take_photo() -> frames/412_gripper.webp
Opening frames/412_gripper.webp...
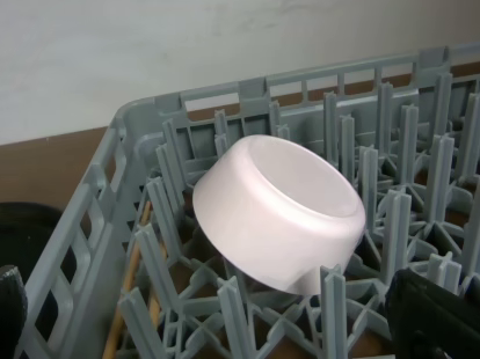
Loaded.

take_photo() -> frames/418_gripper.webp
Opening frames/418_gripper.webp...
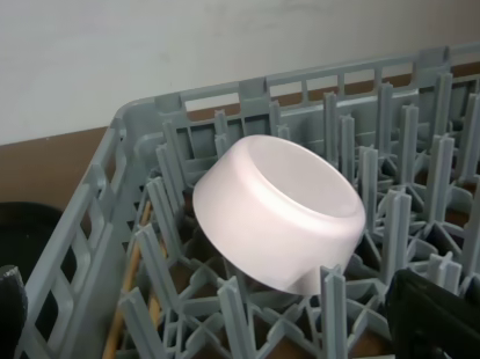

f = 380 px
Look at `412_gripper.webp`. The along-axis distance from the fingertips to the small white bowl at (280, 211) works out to 0.11 m.
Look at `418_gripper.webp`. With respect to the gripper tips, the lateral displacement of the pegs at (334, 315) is 0.07 m to the right.
